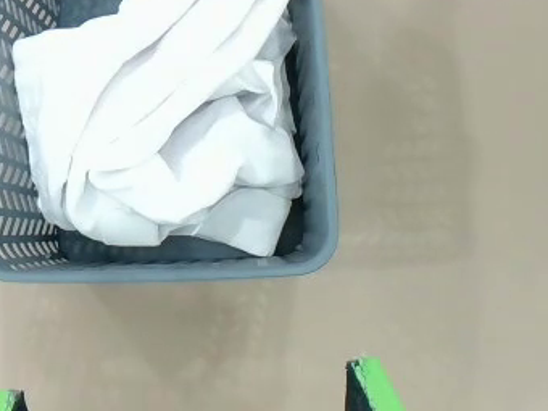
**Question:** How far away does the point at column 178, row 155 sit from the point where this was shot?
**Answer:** 0.362 m

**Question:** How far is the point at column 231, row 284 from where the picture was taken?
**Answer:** 0.458 m

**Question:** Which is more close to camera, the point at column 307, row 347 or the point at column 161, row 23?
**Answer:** the point at column 161, row 23

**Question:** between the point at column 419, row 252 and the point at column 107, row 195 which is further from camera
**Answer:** the point at column 419, row 252

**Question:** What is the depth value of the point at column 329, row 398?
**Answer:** 0.452 m

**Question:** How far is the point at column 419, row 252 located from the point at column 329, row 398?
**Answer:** 0.138 m

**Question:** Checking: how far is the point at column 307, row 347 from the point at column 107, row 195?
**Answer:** 0.202 m

